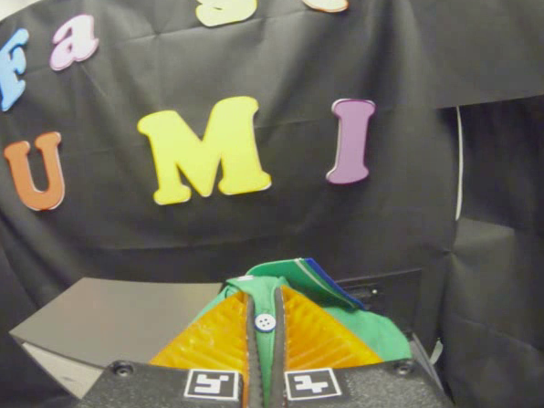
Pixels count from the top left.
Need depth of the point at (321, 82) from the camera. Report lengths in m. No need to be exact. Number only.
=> 0.79
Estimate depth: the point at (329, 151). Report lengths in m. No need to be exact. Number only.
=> 0.85
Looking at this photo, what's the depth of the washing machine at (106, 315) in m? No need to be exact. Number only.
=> 0.47
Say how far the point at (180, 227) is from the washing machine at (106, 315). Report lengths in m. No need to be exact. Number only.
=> 0.47
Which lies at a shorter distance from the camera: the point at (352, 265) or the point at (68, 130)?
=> point at (68, 130)
